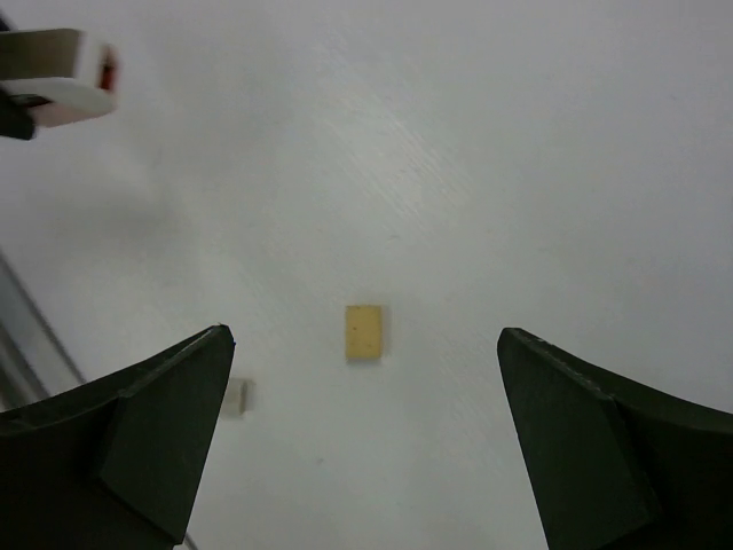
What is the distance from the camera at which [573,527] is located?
3.76 inches

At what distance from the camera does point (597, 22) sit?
310 millimetres

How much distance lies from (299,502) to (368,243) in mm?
167

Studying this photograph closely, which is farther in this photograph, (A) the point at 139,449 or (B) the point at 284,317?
(B) the point at 284,317

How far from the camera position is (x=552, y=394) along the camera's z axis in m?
0.105

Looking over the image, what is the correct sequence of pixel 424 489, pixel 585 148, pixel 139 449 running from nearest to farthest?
pixel 139 449 < pixel 424 489 < pixel 585 148

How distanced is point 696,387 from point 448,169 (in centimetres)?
20.8

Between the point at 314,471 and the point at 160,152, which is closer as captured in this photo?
the point at 314,471

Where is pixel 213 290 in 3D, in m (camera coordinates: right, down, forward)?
(-0.098, 0.011, 0.296)

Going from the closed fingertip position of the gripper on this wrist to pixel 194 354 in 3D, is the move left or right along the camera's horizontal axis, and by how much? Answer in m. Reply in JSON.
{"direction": "left", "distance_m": 0.045}

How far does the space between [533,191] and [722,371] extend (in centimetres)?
16.1

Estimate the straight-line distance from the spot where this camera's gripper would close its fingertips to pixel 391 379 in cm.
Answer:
14.4

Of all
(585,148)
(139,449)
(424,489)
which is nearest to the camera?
(139,449)

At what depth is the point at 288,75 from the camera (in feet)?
1.025

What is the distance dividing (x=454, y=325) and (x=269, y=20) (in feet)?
0.817

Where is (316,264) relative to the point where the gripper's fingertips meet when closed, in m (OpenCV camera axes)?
(-0.030, -0.027, 0.146)

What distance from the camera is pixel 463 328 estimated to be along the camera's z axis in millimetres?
287

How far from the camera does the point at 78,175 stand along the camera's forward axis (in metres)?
0.309

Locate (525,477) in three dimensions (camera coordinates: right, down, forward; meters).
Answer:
(0.100, 0.125, 0.274)

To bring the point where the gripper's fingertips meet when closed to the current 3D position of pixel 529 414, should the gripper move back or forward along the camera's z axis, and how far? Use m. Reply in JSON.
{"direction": "back", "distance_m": 0.029}

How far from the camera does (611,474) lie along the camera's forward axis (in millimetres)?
81

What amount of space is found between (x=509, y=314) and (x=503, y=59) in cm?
17.5

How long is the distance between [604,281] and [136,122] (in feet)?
1.090

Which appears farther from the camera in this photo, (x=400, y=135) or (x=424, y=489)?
(x=400, y=135)

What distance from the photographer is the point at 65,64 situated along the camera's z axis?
0.185 meters

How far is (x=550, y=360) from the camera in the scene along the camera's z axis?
0.108 metres

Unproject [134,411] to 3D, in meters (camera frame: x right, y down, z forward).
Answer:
(-0.045, 0.028, 0.089)
